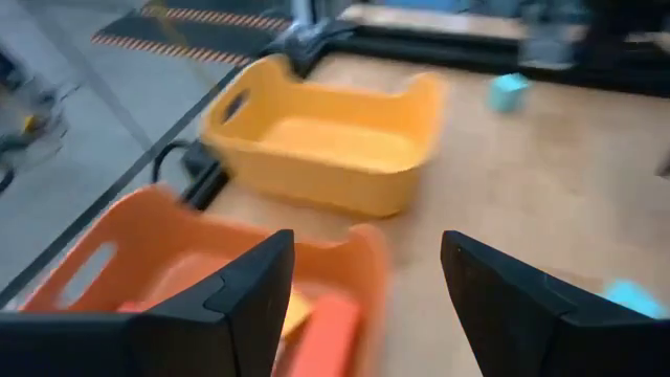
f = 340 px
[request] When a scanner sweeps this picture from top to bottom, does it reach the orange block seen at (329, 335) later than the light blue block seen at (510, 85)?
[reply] Yes.
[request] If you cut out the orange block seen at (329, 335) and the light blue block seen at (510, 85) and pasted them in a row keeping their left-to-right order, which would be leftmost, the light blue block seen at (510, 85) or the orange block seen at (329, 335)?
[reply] The orange block.
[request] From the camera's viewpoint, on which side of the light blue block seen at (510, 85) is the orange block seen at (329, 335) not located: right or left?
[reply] Right.
